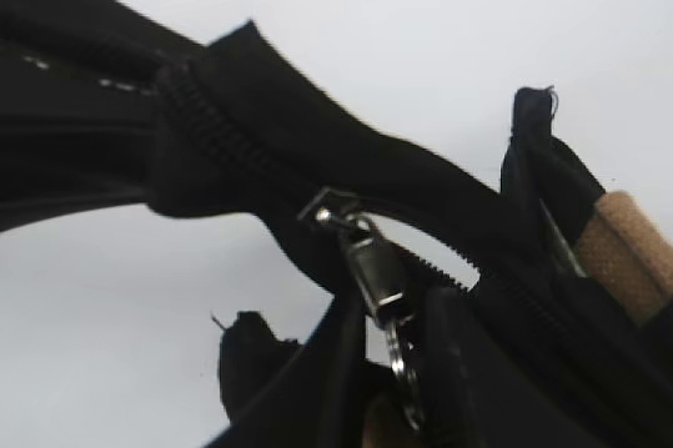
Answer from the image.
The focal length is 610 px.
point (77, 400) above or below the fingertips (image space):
Below.
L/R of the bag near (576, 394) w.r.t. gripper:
Right.
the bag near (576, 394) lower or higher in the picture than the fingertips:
Lower.
